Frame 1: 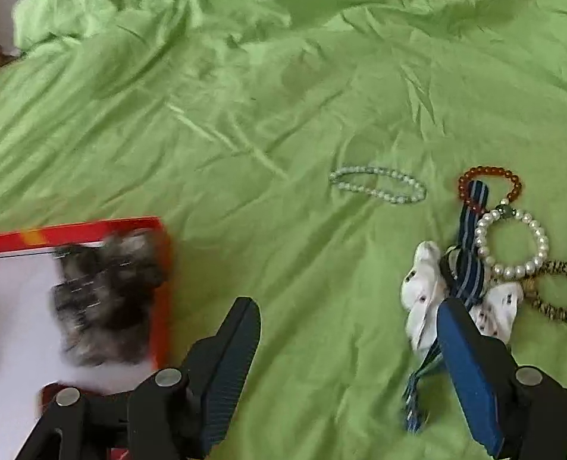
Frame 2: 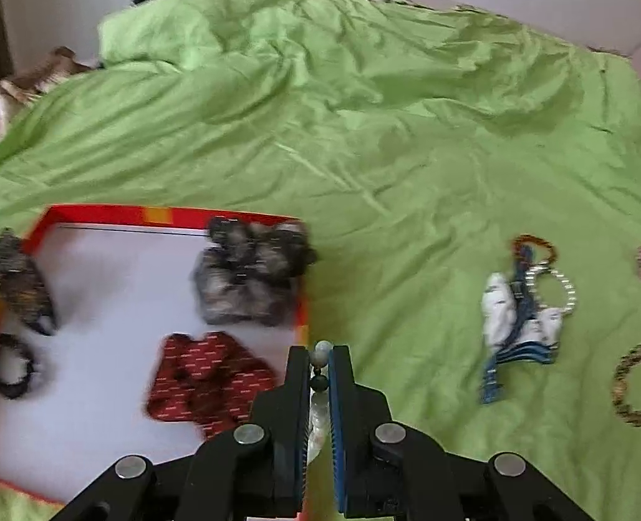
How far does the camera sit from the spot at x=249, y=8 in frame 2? 547 mm
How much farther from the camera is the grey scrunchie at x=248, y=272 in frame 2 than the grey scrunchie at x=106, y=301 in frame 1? 72 mm
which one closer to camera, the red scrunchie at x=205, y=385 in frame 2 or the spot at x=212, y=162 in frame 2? The red scrunchie at x=205, y=385 in frame 2
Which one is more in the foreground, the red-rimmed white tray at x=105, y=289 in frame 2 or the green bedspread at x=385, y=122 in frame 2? The red-rimmed white tray
